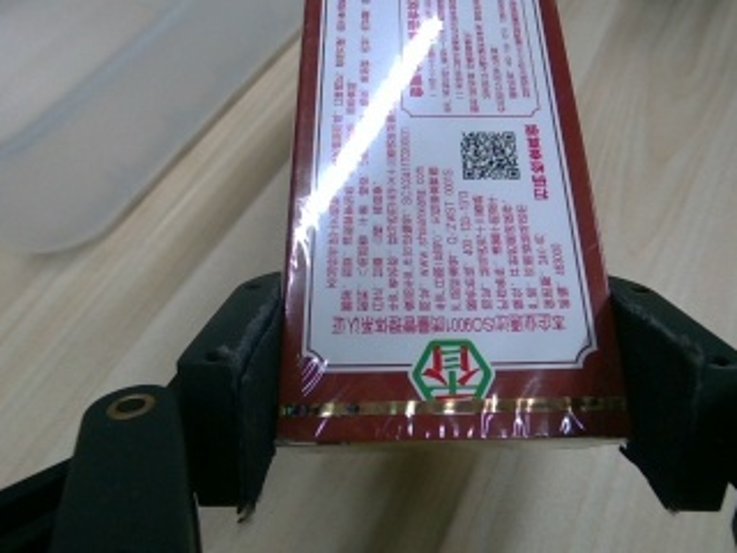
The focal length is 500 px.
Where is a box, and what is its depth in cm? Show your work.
Position in the image: (452, 339)
Opposite edges: (291, 221), (595, 221)
Size in the image = 595 - 291 = 304 px
Physical size: about 5.5 cm
Depth = focal length * physical size / size in the image = 500 * 5.5 / 304 = 9.0 cm
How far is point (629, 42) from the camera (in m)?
0.211
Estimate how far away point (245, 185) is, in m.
0.167
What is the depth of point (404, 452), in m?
0.133
